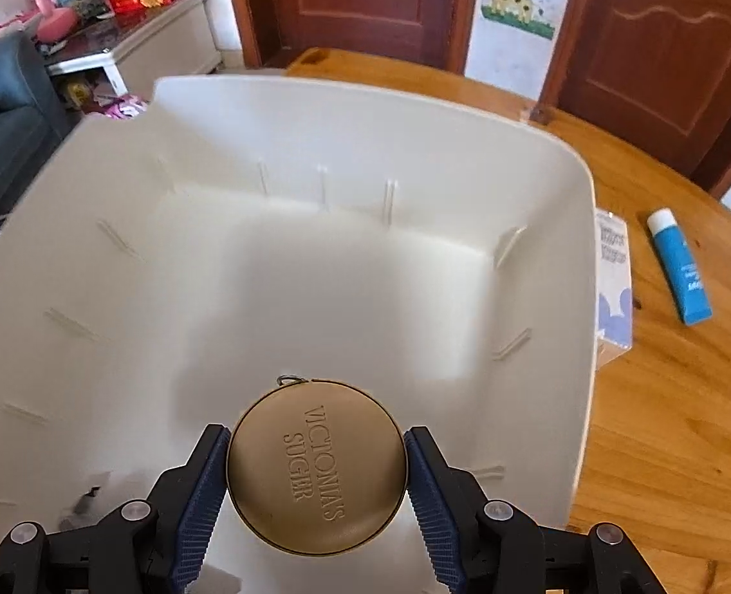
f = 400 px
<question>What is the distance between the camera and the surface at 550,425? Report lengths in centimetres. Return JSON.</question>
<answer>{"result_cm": 11.0}</answer>
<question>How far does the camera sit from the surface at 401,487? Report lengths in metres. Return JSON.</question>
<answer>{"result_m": 0.103}</answer>
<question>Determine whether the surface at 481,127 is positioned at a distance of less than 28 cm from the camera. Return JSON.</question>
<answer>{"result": true}</answer>
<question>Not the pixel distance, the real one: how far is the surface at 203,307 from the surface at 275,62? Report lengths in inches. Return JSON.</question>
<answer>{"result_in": 67.0}</answer>
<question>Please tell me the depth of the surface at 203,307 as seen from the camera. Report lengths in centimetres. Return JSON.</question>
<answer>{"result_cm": 19.8}</answer>
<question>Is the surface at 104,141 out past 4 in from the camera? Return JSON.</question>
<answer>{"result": true}</answer>
